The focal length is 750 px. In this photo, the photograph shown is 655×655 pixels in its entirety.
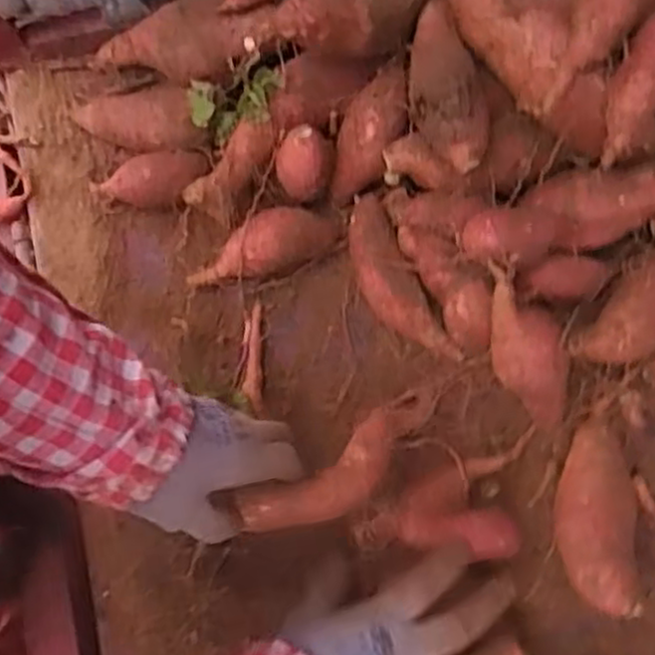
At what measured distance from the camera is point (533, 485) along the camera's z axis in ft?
1.804

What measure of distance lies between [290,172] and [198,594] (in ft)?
1.037

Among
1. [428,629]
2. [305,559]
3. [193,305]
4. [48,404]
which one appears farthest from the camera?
[193,305]

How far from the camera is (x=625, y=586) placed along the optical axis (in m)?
0.489

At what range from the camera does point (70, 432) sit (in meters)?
0.401

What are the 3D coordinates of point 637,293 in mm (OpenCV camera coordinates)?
(225, -25, 536)

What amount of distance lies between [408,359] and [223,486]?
0.183 metres

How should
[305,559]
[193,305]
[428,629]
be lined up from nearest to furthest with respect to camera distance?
[428,629]
[305,559]
[193,305]

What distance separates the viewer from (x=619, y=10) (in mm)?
471

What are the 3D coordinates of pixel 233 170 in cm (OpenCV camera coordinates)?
(-7.1, -11.9, 58.5)

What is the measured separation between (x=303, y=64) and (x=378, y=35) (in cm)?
6.6

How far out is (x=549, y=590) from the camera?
529mm

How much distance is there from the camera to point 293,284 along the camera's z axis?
60.6cm

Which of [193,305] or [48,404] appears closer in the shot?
[48,404]

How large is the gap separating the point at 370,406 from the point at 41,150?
0.346 metres

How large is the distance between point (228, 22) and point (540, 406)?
36.8cm

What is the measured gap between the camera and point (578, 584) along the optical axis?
512 millimetres

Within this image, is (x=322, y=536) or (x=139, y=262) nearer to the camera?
(x=322, y=536)

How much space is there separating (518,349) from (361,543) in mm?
170

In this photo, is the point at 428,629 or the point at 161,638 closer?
the point at 428,629

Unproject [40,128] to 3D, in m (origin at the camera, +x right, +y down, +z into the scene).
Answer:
(-0.238, -0.164, 0.645)

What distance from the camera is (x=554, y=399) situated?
53.5 centimetres

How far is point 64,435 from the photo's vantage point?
399 mm
